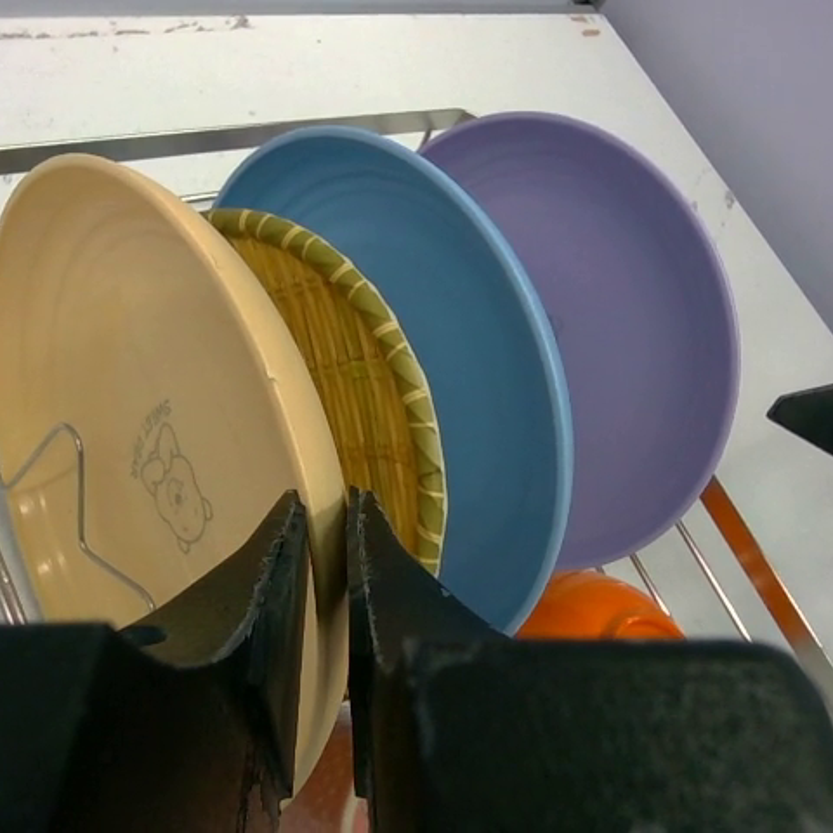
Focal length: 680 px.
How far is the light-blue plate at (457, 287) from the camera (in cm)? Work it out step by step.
Real size ≈ 15.5 cm
Edge pixels: (306, 129), (558, 550)
Size in the image = √((558 - 306)² + (550 - 129)²) = 491 px
Depth = focal length × real size / size in the image = 680 × 15.5 / 491 = 21.5 cm
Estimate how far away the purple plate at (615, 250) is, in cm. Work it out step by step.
Real size ≈ 16.4 cm
Edge pixels: (542, 115), (674, 522)
Size in the image = √((674 - 542)² + (522 - 115)²) = 428 px
Depth = focal length × real size / size in the image = 680 × 16.4 / 428 = 26.1 cm
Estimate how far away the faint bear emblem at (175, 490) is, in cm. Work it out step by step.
Real size ≈ 3.4 cm
Edge pixels: (152, 445), (200, 537)
Size in the image = √((200 - 152)² + (537 - 445)²) = 104 px
Depth = focal length × real size / size in the image = 680 × 3.4 / 104 = 22.2 cm
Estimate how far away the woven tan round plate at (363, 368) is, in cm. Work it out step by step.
Real size ≈ 10.9 cm
Edge pixels: (275, 217), (441, 535)
Size in the image = √((441 - 275)² + (535 - 217)²) = 359 px
Depth = focal length × real size / size in the image = 680 × 10.9 / 359 = 20.6 cm
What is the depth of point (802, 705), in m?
0.033
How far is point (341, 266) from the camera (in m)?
0.200
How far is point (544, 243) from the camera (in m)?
0.286
